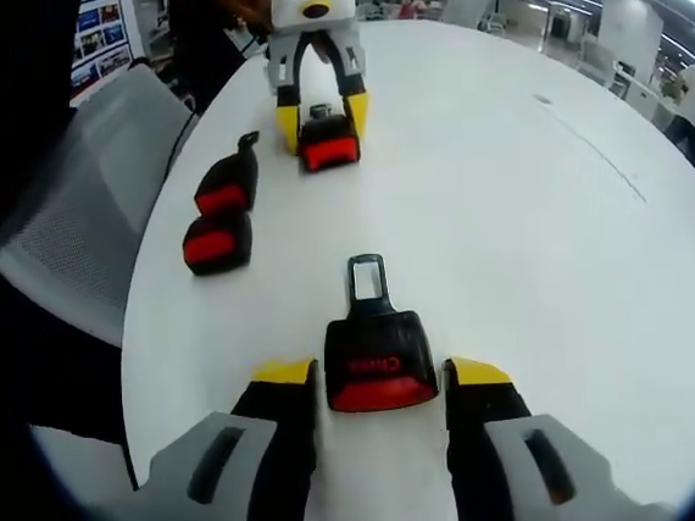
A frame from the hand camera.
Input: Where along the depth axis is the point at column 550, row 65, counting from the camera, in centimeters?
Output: 44.1 centimeters
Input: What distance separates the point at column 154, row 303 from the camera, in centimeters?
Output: 17.7 centimeters
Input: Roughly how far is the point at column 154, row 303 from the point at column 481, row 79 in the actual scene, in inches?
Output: 23.3 inches
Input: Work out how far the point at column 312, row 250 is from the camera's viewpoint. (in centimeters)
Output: 18.0 centimeters
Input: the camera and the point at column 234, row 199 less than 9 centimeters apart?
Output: no
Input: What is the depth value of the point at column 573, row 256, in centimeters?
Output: 14.1 centimeters
